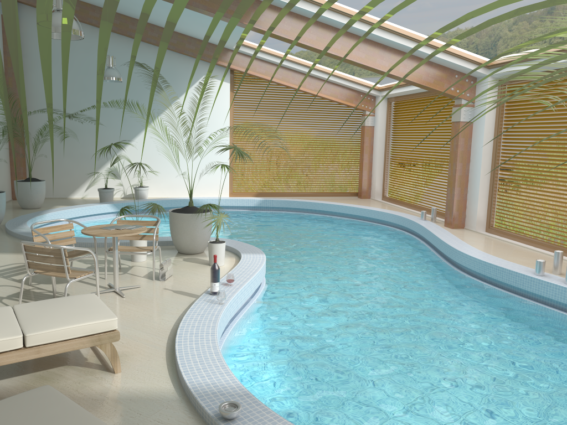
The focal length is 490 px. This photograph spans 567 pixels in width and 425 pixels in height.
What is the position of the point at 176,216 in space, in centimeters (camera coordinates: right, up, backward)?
(-157, -6, -725)

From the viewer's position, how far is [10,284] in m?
5.75

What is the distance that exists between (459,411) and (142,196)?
11.0 metres

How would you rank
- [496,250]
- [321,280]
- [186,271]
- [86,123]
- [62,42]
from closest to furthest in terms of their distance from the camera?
[62,42]
[186,271]
[321,280]
[496,250]
[86,123]

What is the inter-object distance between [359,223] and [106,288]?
7467 mm

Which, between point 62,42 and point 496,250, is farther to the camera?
point 496,250

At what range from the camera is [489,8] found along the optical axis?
1.54 ft

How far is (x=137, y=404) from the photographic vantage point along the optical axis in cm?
327

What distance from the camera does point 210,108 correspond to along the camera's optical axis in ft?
45.6

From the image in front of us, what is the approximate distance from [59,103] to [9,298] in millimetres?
9118

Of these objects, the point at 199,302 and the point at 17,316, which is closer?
the point at 17,316

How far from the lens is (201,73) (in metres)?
13.7

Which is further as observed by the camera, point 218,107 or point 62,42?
point 218,107

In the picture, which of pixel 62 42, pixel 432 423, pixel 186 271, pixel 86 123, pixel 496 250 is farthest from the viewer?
pixel 86 123

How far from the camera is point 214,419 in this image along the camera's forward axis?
2980 millimetres

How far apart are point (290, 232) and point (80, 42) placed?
7.69 meters

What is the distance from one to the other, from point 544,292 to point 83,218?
964 cm

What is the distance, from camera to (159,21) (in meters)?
12.4

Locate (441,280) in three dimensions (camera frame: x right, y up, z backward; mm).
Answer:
(2334, -1013, -7275)

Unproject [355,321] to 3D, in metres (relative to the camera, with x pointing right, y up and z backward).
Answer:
(0.82, -1.23, -5.57)

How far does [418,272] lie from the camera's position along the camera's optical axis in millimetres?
7704

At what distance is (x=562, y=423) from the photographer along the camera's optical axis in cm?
363

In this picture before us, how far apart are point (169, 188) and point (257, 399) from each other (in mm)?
11345
